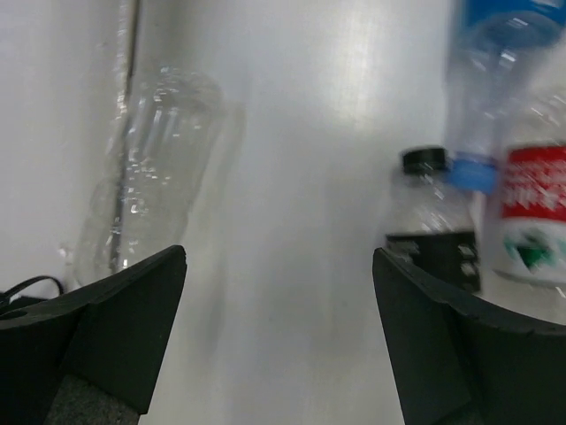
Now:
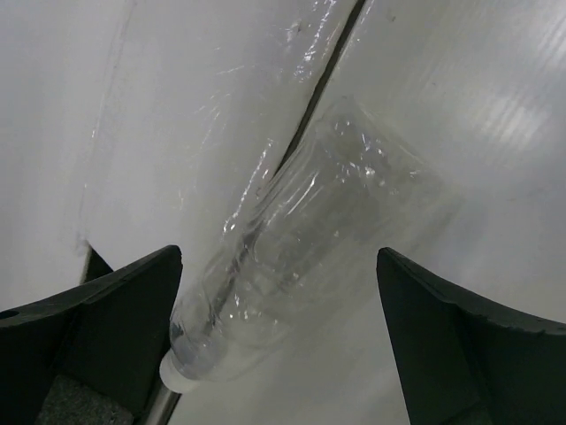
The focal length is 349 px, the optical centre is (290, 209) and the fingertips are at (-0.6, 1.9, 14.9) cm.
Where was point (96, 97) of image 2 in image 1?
out of view
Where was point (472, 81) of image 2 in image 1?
[210, 28]
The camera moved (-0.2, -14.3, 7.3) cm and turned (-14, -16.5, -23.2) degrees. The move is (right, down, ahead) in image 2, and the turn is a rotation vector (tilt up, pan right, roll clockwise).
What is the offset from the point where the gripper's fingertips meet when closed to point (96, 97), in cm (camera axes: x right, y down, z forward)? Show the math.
In image 1: out of view, so can't triangulate
Depth ≈ 26.6 cm
Right of the camera ≈ -15.0 cm
Down from the camera ≈ -8.7 cm
From the fingertips = (right, down, depth) - fingertips = (-15.0, -8.7, 26.6) - (-0.6, 1.9, 14.9) = (-14.4, -10.6, 11.7) cm
Would closing now pinch that exact spot? no
